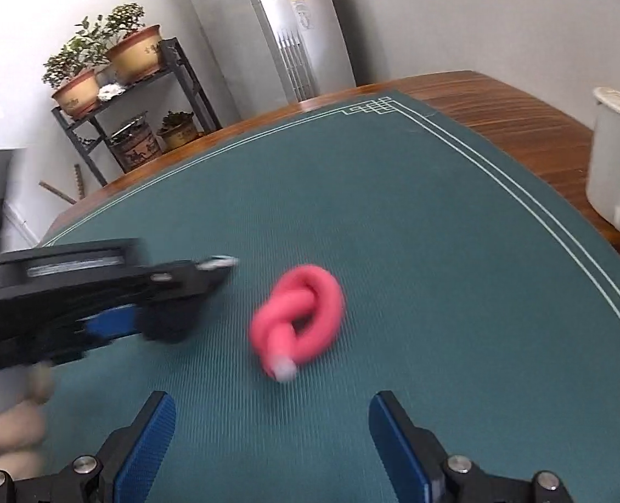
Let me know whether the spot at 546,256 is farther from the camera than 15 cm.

yes

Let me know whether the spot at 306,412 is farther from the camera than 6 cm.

yes

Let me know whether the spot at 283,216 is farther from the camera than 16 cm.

yes

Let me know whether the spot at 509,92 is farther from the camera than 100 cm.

no

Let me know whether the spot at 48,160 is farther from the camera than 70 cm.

yes

